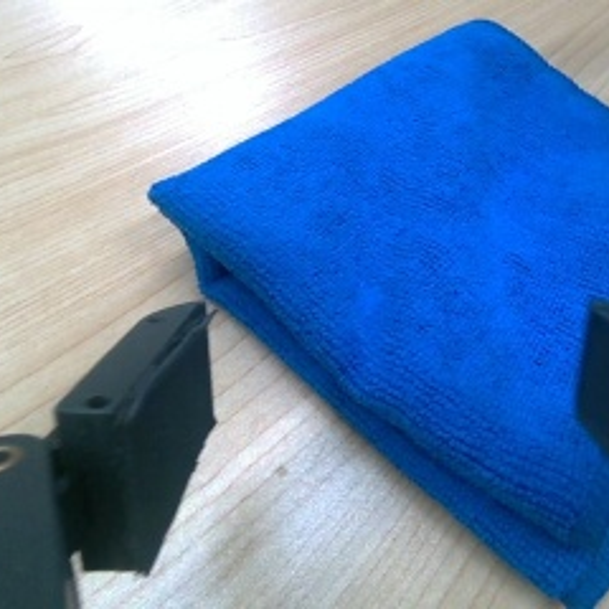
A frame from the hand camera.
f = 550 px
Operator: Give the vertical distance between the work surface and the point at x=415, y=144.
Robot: The point at x=415, y=144 is 21 mm above the work surface.
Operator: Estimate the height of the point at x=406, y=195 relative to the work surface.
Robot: Measured up from the work surface, the point at x=406, y=195 is at 20 mm.
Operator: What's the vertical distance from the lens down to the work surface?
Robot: The lens's height over the work surface is 136 mm.
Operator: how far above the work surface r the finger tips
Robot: To bring its tips level with the work surface, the hand must descend 38 mm.
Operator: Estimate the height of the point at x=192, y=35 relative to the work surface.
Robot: The point at x=192, y=35 is 0 mm above the work surface.
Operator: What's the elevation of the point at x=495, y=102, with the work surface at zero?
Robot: The point at x=495, y=102 is 21 mm above the work surface.
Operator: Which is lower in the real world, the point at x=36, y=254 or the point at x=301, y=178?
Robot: The one that's lower is the point at x=36, y=254.
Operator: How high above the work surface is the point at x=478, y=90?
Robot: The point at x=478, y=90 is 24 mm above the work surface.
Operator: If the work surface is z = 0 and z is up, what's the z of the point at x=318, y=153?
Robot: Measured up from the work surface, the point at x=318, y=153 is at 24 mm.
